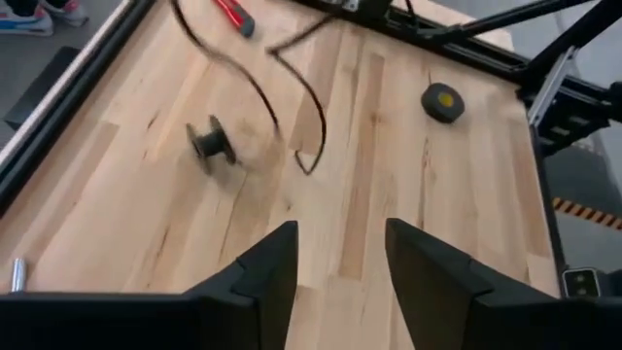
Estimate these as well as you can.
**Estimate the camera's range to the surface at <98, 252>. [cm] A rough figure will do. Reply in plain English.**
The surface at <98, 252> is at a depth of 34 cm.

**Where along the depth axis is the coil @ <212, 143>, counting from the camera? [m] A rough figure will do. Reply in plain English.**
From the lens, the coil @ <212, 143> is about 0.39 m away.

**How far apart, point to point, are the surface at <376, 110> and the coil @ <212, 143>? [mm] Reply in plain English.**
The estimated distance from the coil @ <212, 143> to the surface at <376, 110> is 281 mm.

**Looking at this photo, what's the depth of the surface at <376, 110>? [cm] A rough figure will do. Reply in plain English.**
From the lens, the surface at <376, 110> is about 53 cm away.

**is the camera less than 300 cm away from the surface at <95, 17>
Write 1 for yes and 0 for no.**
1

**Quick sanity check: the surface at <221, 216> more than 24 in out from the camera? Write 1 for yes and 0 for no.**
0

